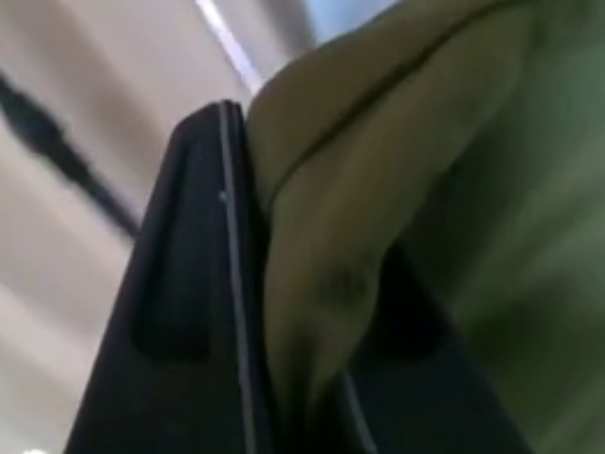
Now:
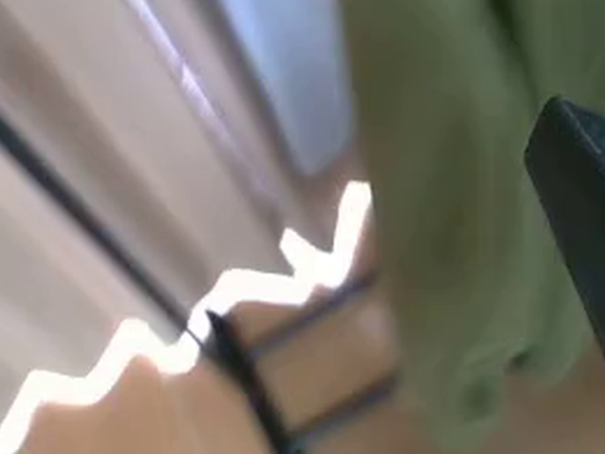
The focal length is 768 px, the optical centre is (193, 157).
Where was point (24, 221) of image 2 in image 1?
[104, 260]
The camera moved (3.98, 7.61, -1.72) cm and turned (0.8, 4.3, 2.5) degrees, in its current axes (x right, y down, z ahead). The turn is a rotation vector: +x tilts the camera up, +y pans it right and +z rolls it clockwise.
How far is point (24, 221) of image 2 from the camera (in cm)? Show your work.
Match in image 1: (104, 260)
Lens distortion: small
With the camera's turn undone = (104, 260) rotated by (-0.8, -4.3, -2.5) degrees = (50, 277)
Shift in y = 277 − 221 = 56 px
Pixels from centre = 277 − 157 = 120 px
Depth = (focal length × move down − pixels from centre × move ahead) / shift = (768 × 7.61 − 120 × (-1.72)) / 56 = (5844.48 − (-206.4)) / 56 = 6050.88 / 56 = 108.1 cm
